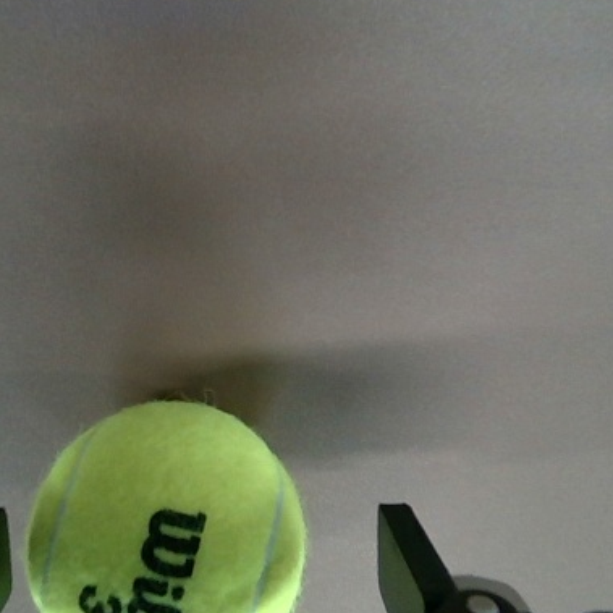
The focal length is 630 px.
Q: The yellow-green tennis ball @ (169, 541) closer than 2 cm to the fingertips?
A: No.
